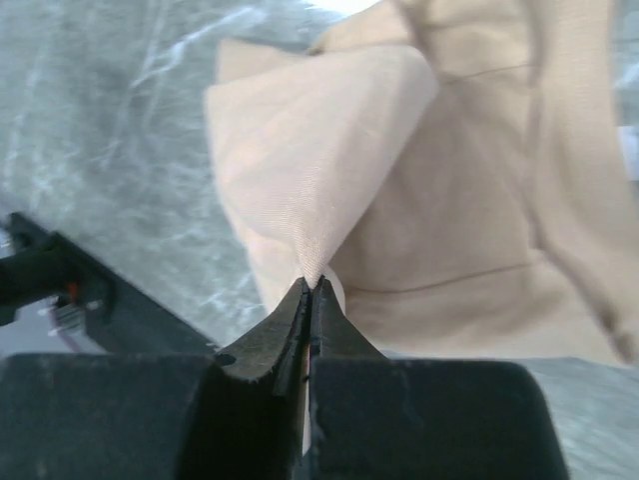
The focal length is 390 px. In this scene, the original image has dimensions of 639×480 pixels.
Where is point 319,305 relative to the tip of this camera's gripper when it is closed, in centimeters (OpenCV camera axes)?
(0.3, 0.0, -3.9)

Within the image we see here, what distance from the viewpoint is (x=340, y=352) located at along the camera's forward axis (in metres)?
0.08

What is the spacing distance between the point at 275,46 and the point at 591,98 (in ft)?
0.68

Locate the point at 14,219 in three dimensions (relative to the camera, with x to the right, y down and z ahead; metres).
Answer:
(-0.420, -0.025, 0.520)

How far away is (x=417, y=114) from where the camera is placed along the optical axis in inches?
8.53

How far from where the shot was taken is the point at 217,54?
310mm

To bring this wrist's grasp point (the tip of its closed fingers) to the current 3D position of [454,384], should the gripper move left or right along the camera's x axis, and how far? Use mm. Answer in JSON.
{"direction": "right", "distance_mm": 16}

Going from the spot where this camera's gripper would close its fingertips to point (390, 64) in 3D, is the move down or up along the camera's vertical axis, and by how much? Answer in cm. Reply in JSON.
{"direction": "up", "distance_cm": 11.3}

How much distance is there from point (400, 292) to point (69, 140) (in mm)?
397

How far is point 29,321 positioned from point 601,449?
0.72 m

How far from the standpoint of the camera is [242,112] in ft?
0.91

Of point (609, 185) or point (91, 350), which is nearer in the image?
point (609, 185)

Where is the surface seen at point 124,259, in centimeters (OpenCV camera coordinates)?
(-23.3, 2.5, 44.7)

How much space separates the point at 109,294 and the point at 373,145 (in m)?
0.41

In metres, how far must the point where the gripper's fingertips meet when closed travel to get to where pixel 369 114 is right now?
0.10

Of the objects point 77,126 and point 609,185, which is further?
point 77,126

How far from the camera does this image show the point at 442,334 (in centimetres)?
27.0

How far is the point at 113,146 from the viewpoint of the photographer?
15.70 inches

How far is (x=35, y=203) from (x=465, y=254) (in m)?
0.53

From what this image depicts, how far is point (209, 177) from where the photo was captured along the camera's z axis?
1.151 feet

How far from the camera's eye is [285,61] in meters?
0.27

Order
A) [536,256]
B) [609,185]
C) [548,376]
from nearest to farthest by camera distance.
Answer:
[609,185] < [536,256] < [548,376]

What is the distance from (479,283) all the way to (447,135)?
3.88 inches

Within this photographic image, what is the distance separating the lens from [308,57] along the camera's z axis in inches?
10.54

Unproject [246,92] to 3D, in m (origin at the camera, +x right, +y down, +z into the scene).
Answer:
(-0.058, -0.103, 0.278)

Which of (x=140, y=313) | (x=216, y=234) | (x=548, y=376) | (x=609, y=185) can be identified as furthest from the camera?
(x=140, y=313)

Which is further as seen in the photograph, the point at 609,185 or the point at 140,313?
the point at 140,313
